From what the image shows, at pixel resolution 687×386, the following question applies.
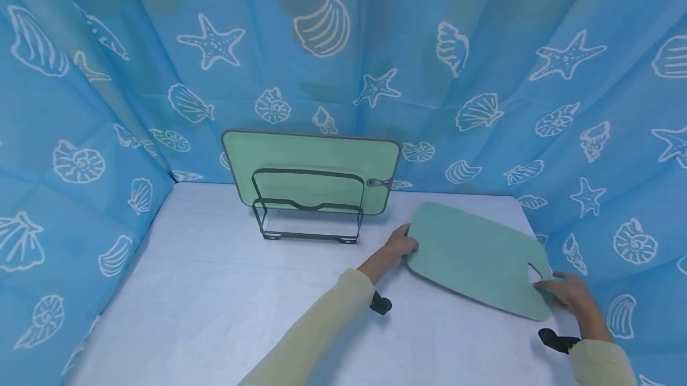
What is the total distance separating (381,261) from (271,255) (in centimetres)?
28.0

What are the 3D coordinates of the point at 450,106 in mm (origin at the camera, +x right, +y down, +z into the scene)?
(231, -197, 543)

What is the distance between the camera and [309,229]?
673 millimetres

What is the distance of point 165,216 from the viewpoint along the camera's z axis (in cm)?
68.4

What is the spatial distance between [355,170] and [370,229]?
20.8 cm

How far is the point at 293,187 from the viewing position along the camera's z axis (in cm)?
64.1

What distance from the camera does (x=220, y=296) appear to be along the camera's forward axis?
573mm

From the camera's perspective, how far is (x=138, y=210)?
0.60 metres

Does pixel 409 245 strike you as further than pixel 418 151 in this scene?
No

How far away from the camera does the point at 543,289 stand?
1.948ft

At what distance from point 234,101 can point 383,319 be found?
58.5cm

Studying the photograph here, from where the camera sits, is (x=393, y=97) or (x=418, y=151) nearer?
(x=393, y=97)

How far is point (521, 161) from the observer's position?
67.7 centimetres

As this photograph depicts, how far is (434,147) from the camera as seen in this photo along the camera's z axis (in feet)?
2.10

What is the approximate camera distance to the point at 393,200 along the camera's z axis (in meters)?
0.74

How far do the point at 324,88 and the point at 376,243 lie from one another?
413 millimetres

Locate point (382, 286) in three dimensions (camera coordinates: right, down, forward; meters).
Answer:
(0.102, 0.236, 0.611)

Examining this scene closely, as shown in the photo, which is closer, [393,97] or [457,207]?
[393,97]

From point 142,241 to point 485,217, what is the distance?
0.85 meters

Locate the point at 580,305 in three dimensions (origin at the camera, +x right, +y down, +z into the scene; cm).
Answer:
(43.3, 22.1, 47.5)

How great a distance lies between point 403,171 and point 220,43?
51.0 cm
